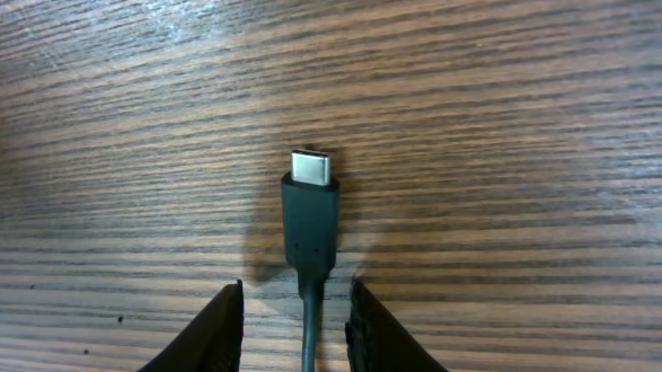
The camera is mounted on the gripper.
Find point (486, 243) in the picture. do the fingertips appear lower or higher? lower
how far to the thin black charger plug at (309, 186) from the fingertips 1.4in
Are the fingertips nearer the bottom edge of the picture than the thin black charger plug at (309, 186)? yes
